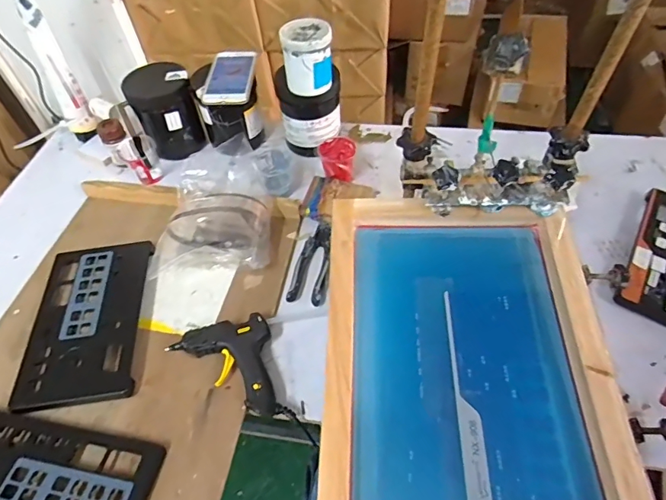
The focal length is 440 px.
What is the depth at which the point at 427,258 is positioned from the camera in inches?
22.36

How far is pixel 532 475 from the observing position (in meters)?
0.431

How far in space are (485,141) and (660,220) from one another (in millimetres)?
355

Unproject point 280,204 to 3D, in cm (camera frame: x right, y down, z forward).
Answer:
(-8.8, -7.6, 74.1)

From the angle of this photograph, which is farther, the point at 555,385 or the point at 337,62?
the point at 337,62

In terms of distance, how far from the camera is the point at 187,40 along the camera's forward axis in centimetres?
131.5

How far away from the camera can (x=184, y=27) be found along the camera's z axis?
1.290m

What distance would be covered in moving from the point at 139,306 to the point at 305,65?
0.447m

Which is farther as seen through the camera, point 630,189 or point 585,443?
point 630,189

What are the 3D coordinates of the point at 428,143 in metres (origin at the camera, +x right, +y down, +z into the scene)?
(0.124, -0.138, 0.571)

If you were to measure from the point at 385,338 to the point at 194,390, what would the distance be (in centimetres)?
26.5

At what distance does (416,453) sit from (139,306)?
1.427 feet

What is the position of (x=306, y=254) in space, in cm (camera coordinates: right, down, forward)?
(-4.2, 0.8, 69.6)

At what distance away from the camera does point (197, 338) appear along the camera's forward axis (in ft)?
1.934

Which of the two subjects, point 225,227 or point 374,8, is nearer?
point 225,227

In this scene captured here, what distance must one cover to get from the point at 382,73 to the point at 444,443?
1253 millimetres

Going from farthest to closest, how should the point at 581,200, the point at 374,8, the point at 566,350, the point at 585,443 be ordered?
the point at 374,8
the point at 581,200
the point at 566,350
the point at 585,443

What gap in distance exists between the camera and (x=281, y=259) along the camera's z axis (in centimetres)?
70.7

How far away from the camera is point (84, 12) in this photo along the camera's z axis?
4.044ft

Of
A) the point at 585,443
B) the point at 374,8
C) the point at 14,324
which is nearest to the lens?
the point at 585,443

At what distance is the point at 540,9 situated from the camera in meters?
2.365

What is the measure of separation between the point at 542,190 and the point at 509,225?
0.064m

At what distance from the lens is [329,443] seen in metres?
0.435
